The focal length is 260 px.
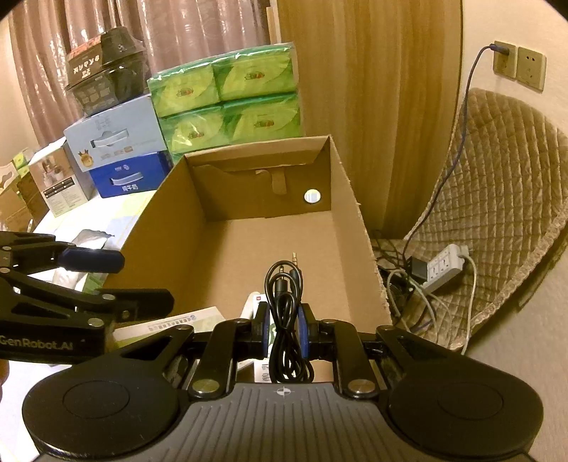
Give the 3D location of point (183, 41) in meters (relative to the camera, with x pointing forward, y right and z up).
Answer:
(1.058, -0.543, 1.117)

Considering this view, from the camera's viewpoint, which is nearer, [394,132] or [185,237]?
[185,237]

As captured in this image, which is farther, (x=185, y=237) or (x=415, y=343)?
(x=185, y=237)

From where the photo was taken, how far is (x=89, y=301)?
0.324 feet

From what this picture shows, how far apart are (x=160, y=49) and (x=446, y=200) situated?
1.55 meters

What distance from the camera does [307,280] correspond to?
335 millimetres

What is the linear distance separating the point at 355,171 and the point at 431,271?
1.199ft

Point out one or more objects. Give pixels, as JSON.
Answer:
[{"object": "coiled black audio cable", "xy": [284, 309]}]

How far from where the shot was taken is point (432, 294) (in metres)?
0.64

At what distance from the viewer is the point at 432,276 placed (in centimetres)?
60.5

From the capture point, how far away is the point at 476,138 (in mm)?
477

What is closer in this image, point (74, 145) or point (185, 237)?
point (185, 237)

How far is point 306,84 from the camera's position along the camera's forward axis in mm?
578

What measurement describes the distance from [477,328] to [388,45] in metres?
0.72

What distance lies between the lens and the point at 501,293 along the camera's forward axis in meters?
0.41

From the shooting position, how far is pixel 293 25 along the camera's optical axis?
46.5cm

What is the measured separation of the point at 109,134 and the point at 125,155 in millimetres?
64

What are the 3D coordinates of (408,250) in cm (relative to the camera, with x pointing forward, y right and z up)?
(77.4, 39.4, -1.3)
